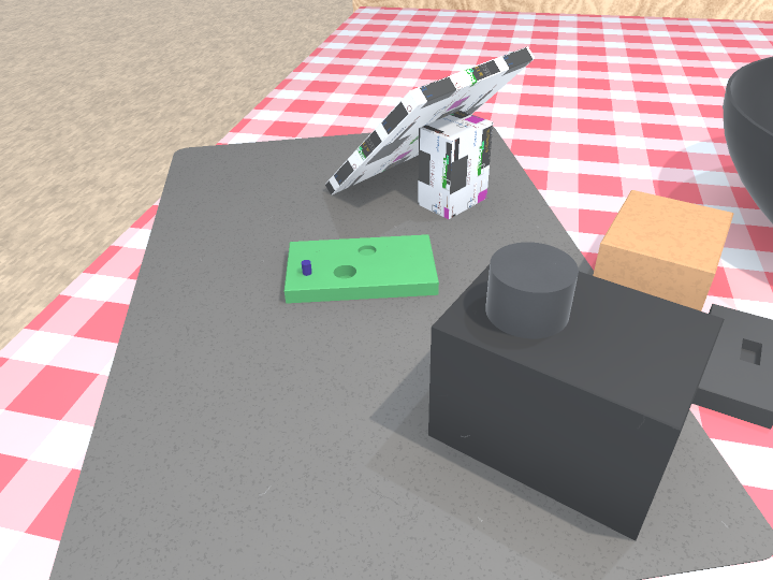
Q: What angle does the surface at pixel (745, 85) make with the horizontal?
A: 77 degrees.
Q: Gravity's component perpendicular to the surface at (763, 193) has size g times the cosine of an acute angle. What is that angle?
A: 57 degrees.
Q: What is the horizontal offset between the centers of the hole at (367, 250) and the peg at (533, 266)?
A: 153 millimeters.
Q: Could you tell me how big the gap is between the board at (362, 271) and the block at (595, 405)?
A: 58 millimeters.
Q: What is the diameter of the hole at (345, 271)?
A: 14 millimeters.
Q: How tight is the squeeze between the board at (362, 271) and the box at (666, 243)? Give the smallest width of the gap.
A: 89 millimeters.
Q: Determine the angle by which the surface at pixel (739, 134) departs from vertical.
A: 12 degrees.
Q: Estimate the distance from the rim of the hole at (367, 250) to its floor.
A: 3 millimeters.
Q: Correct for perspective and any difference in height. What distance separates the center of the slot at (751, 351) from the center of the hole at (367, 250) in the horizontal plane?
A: 225 millimeters.
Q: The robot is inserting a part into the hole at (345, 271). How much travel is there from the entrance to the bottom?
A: 8 millimeters.
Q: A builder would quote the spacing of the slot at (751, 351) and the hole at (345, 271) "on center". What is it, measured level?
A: 228 millimeters.
